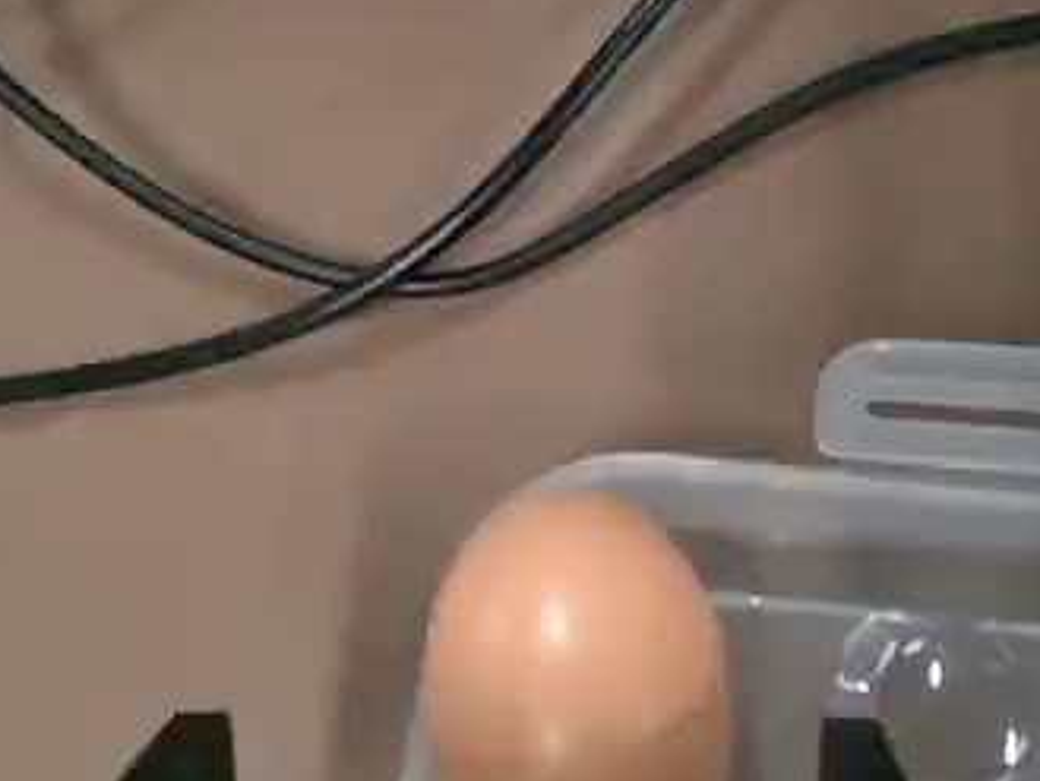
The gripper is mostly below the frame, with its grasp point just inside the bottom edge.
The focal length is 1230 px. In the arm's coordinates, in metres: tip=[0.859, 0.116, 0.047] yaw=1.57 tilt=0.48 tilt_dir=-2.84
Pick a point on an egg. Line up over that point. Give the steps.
Egg: at (573, 662)
Spot straight below the gripper: (538, 754)
Offset right in the picture ≈ 0.005 m
Offset up in the picture ≈ 0.011 m
Picture right, in the arm's axes = (cos(yaw), sin(yaw)) = (cos(1.57), sin(1.57)) = (0.001, 1.000)
Picture up, in the arm's axes = (-sin(yaw), cos(yaw)) = (-1.000, 0.001)
Move = offset right × picture right + offset up × picture up = 0.005 × (0.001, 1.000) + 0.011 × (-1.000, 0.001) = (-0.011, 0.005) m
Target = tip + move = (0.859, 0.116) + (-0.011, 0.005) = (0.848, 0.121) m
Distance to move = √((-0.011)² + 0.005²) = 0.012 m
Lined up before moving (within 0.02 m)? 0.012 < 0.02, so yes
